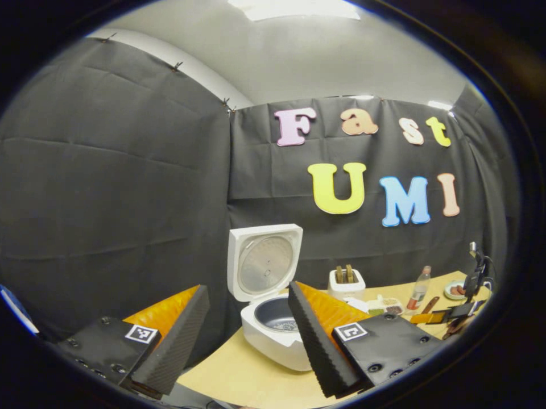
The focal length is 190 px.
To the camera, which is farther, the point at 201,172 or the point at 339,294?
the point at 201,172

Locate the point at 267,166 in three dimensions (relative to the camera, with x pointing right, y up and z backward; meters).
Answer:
(-0.035, 0.282, -1.152)

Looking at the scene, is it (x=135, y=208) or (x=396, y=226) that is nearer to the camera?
(x=135, y=208)

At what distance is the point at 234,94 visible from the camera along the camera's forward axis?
2.27 m

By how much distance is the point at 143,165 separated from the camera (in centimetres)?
60.8

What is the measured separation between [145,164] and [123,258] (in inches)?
18.06

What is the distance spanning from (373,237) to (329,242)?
27.5 cm

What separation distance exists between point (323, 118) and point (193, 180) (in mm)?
988

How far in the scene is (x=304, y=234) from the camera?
3.356 feet

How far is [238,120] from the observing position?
129.9 cm

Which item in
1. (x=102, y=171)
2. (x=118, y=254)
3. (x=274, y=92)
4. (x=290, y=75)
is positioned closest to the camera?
(x=102, y=171)

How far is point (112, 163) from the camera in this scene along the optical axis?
1.515 feet

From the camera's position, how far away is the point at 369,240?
936mm

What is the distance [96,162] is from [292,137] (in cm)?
111.6

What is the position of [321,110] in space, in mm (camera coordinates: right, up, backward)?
(375, 774, -1135)

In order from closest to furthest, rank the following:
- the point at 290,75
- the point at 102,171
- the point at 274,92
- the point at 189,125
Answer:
the point at 102,171 → the point at 189,125 → the point at 290,75 → the point at 274,92

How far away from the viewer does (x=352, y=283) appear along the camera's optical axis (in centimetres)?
51.8

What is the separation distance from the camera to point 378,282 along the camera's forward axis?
871 millimetres

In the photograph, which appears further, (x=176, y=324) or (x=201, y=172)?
(x=201, y=172)

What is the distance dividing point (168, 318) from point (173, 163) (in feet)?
2.87

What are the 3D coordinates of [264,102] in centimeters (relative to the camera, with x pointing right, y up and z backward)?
(-9.3, 210.0, -281.6)

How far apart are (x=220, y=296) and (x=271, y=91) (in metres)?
3.18

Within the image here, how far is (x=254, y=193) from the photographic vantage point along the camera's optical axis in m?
1.13
